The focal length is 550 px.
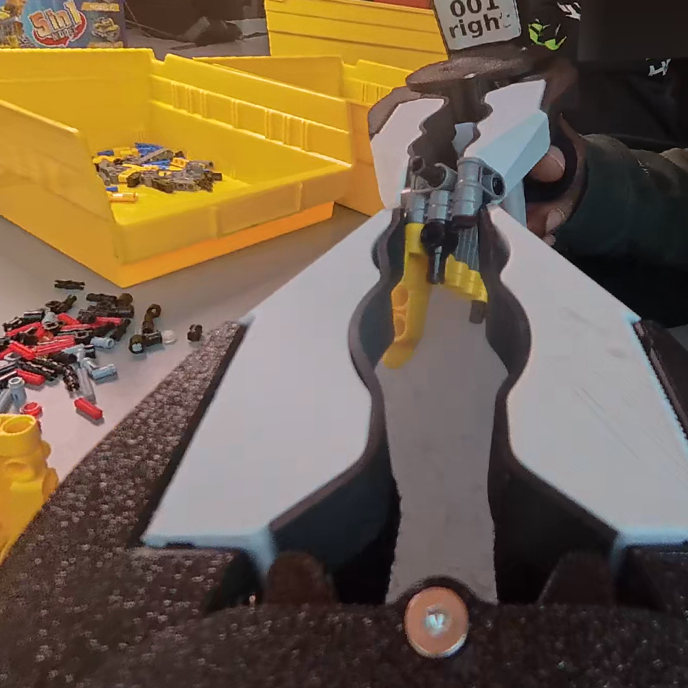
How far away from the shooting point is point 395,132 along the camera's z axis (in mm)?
209

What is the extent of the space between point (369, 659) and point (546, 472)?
0.030 m

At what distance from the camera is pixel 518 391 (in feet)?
0.263

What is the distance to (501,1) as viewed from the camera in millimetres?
241

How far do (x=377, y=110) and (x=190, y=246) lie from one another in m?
0.196

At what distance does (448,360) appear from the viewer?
32.2cm

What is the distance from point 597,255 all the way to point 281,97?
0.308 meters

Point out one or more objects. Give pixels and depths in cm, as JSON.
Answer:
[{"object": "yellow bin", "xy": [28, 154], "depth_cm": 37.1}]

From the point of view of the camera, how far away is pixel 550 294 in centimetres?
9.7

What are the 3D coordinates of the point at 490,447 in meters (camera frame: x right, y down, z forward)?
(0.073, 0.048, 0.263)

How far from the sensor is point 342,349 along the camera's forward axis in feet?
0.302

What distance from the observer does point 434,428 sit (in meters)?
0.277

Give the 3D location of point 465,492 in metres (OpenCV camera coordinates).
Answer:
(0.056, 0.063, 0.243)

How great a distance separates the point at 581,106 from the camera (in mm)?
1004
